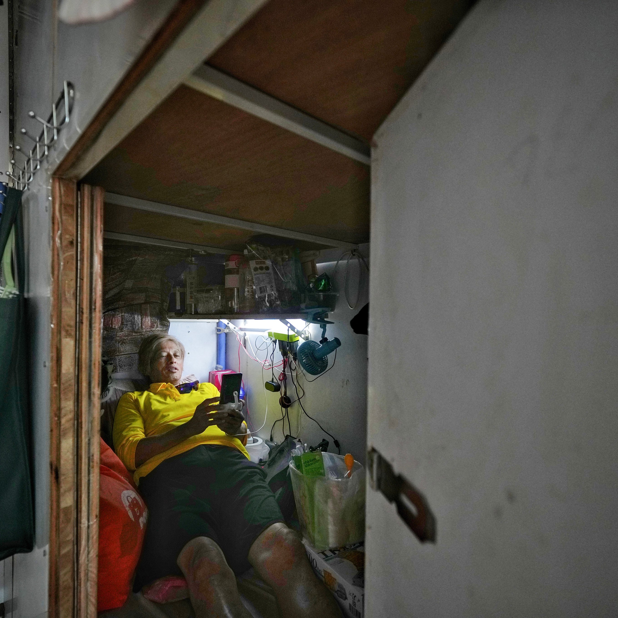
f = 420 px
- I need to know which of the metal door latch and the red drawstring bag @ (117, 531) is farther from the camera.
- The red drawstring bag
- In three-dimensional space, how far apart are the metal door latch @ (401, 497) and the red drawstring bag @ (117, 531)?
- 73.4 cm
